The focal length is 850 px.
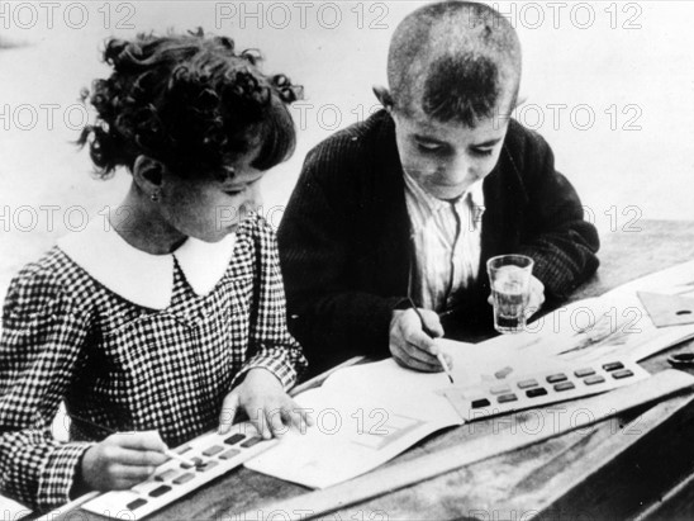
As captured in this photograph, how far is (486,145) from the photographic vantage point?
102 centimetres

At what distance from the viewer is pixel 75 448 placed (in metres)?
0.79

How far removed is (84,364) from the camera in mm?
844

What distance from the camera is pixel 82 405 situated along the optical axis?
0.86m

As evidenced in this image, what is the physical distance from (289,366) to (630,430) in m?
0.37

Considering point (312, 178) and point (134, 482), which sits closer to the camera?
point (134, 482)

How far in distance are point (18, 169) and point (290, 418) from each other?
1.30ft

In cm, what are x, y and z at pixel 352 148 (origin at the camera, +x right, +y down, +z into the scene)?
(1, -14, 106)

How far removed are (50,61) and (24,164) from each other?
11cm

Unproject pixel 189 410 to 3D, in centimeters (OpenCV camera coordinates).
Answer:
(-17, 16, 92)

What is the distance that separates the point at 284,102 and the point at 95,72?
0.20 metres

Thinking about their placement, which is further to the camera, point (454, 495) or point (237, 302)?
point (237, 302)

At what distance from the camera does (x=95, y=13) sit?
0.90m

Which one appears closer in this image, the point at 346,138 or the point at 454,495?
the point at 454,495

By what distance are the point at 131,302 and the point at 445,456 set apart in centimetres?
35

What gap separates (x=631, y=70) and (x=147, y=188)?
63cm

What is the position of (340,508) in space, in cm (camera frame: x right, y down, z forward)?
(-1, 21, 72)

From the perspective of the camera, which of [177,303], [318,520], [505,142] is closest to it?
[318,520]

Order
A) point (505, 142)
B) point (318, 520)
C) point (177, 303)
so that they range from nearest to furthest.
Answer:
point (318, 520) → point (177, 303) → point (505, 142)

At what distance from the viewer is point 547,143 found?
43.6 inches

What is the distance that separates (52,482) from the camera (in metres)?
0.78

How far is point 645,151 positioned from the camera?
3.64 feet

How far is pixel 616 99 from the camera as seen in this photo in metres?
1.09
